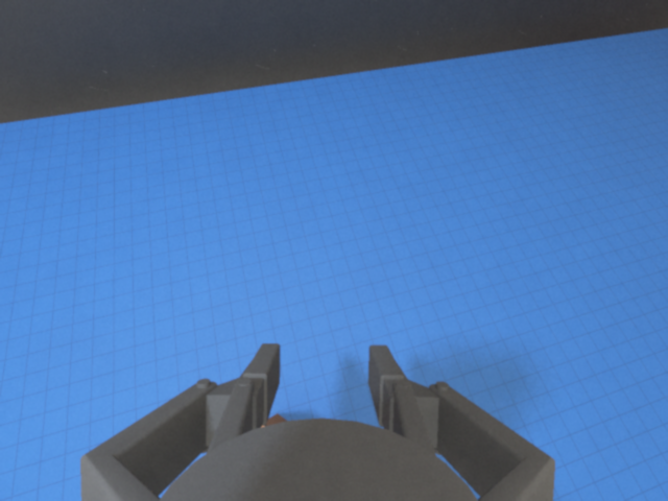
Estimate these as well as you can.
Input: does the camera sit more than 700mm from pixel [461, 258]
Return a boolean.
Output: false
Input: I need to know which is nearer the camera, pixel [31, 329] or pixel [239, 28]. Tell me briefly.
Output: The closer one is pixel [31, 329].
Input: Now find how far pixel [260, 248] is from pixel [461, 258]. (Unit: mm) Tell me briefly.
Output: 230mm
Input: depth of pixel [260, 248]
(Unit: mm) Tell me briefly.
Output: 342mm, roughly.
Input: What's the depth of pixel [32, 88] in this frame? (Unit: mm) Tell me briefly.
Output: That's 409mm.
